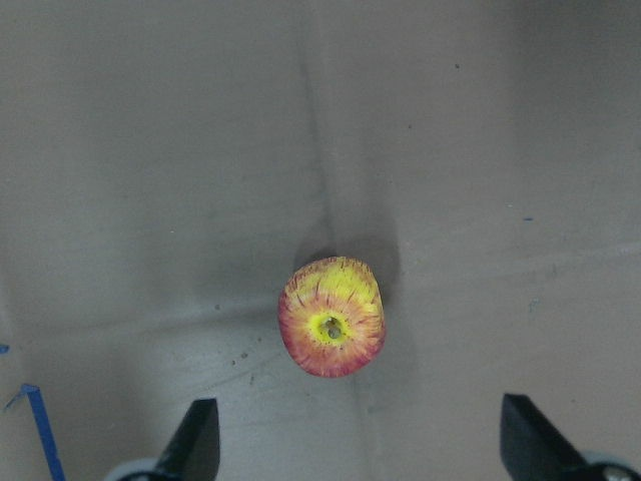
Operator: So which is further, the surface at x=610, y=33 or the surface at x=107, y=441? Return JSON.
Robot: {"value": "surface at x=107, y=441"}
Operator: What is the true 3D distance from the surface at x=478, y=224 to the surface at x=396, y=397 (m)? Return JSON.
Robot: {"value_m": 0.135}
Operator: Say how far the surface at x=468, y=307 is from the surface at x=107, y=441. In m, please. Return JSON.
Robot: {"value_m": 0.277}
Operator: Depth to the surface at x=167, y=47, please. In m, please. Return JSON.
Robot: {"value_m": 0.293}
Operator: How far from the camera would you say the surface at x=478, y=224 is (m)? Return JSON.
Robot: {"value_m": 0.314}
Operator: How far is the surface at x=16, y=325 located from the surface at x=167, y=47 (m)? Return JSON.
Robot: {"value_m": 0.217}
